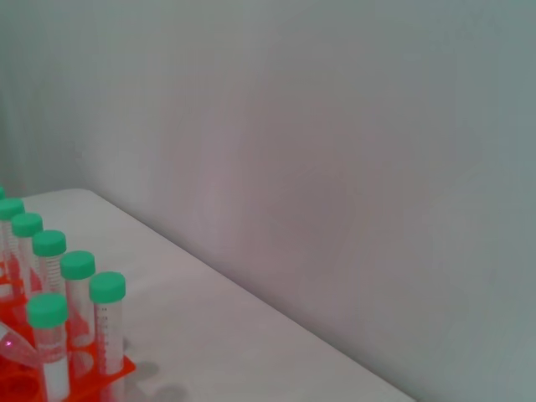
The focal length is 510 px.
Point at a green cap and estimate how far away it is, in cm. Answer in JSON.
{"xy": [106, 285], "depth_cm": 38.9}
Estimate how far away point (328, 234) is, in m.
0.494
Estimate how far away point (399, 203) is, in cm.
43.3
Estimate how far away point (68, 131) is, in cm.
78.7
